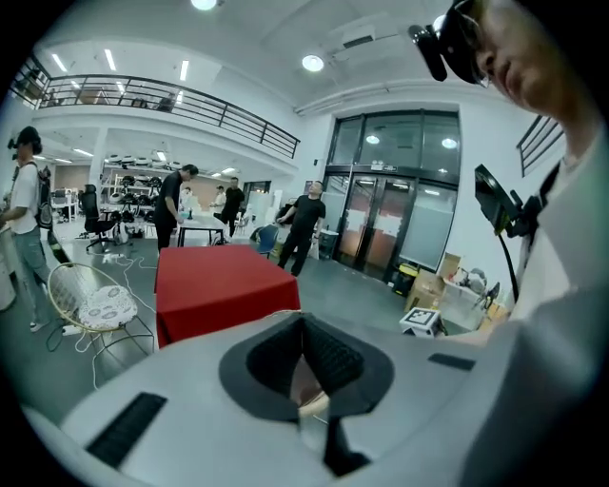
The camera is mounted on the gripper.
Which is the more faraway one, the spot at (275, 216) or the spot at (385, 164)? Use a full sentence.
Of the spot at (275, 216) and the spot at (385, 164), the more remote from the camera is the spot at (275, 216).

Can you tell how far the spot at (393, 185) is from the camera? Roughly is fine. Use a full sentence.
The camera is separated from the spot at (393, 185) by 2.9 meters.

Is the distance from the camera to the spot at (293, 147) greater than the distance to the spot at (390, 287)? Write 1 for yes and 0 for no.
1

